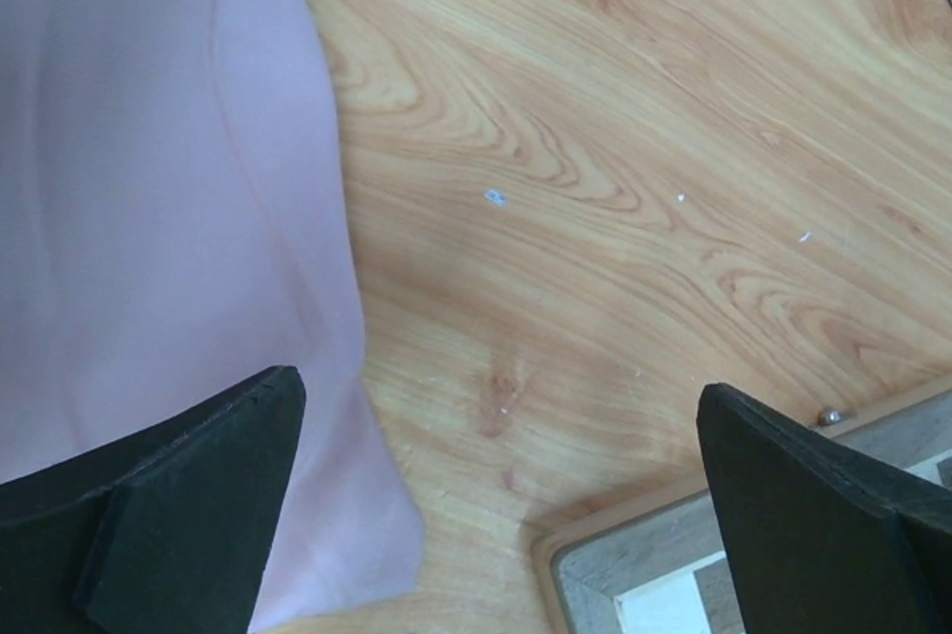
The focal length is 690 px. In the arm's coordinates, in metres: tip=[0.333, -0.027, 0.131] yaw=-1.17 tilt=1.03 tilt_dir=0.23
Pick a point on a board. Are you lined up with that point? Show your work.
Board: at (636, 580)
Spot straight below the gripper: (416, 394)
Gap right in the image ≈ 0.080 m
Gap up in the image ≈ -0.067 m
Image right, in the arm's axes = (cos(yaw), sin(yaw)) = (cos(-1.17), sin(-1.17)) = (0.390, -0.921)
Image up, in the arm's axes = (-sin(yaw), cos(yaw)) = (0.921, 0.390)
Move = gap right × image right + gap up × image up = 0.080 × (0.390, -0.921) + (-0.067) × (0.921, 0.390) = (-0.031, -0.100) m
Goal = tip + move = (0.333, -0.027) + (-0.031, -0.100) = (0.302, -0.127) m
Length of the move = √((-0.031)² + (-0.100)²) = 0.105 m
Lined up (within 0.02 m)? 0.105 ≥ 0.02, so no
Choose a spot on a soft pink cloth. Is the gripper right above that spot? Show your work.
Soft pink cloth: at (80, 247)
Spot straight below the gripper: (416, 394)
Gap right in the image ≈ -0.101 m
Gap up in the image ≈ 0.036 m
Image right, in the arm's axes = (cos(yaw), sin(yaw)) = (cos(-1.17), sin(-1.17)) = (0.390, -0.921)
Image up, in the arm's axes = (-sin(yaw), cos(yaw)) = (0.921, 0.390)
Move = gap right × image right + gap up × image up = -0.101 × (0.390, -0.921) + 0.036 × (0.921, 0.390) = (-0.006, 0.107) m
Goal = tip + move = (0.333, -0.027) + (-0.006, 0.107) = (0.327, 0.080) m
Length of the move = √((-0.006)² + 0.107²) = 0.107 m
Lined up (within 0.02 m)? 0.107 ≥ 0.02, so no
